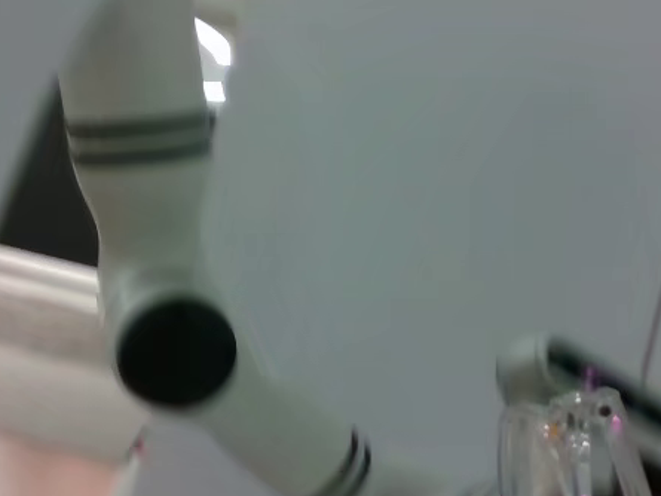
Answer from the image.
Find the depth of the spot at [477, 195].
73.3 centimeters

Give me the depth of the spot at [340, 134].
74.9 centimeters

Report the depth value at the spot at [207, 441].
78.2 centimeters

Camera distance of the spot at [431, 470]?
74.9 centimeters

Next, the distance between the spot at [477, 195] and the spot at [207, 441].
31.4 centimeters

